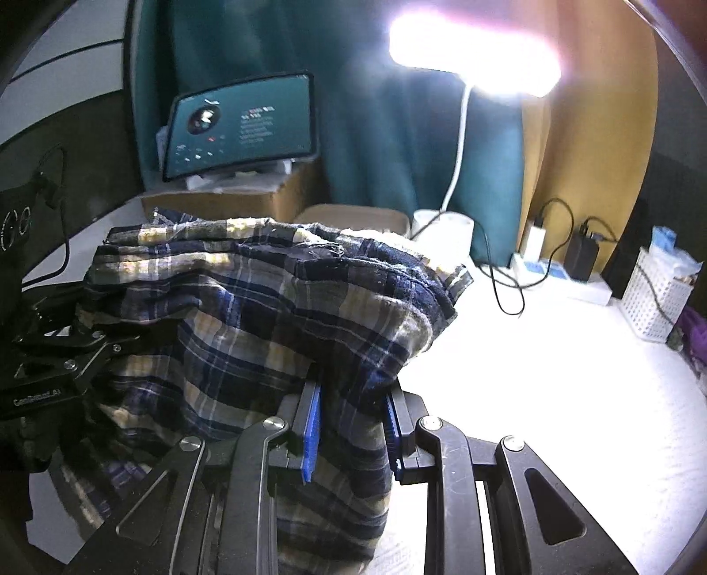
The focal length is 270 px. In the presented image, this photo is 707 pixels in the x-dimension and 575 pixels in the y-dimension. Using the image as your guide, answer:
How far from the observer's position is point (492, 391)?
0.222 meters

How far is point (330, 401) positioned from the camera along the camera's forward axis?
10.7 centimetres

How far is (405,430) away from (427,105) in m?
0.353

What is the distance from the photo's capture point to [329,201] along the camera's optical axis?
458mm

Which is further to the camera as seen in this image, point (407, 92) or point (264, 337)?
point (407, 92)

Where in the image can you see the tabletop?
[553, 376]

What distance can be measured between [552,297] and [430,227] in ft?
0.710

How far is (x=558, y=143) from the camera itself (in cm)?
25.0

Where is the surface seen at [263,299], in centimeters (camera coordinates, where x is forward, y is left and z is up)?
(12.9, 4.3, 0.2)

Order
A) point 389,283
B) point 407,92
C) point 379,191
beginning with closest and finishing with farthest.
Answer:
point 389,283 < point 407,92 < point 379,191

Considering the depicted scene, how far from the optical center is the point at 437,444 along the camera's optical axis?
0.069m

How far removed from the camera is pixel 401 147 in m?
0.336

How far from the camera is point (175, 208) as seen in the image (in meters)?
0.332

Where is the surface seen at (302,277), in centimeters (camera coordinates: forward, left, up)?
(12.0, 2.2, 1.1)

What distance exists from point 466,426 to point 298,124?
0.417m

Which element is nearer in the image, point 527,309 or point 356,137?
point 527,309

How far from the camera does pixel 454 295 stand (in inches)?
4.19

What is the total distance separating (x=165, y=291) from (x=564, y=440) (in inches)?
12.98
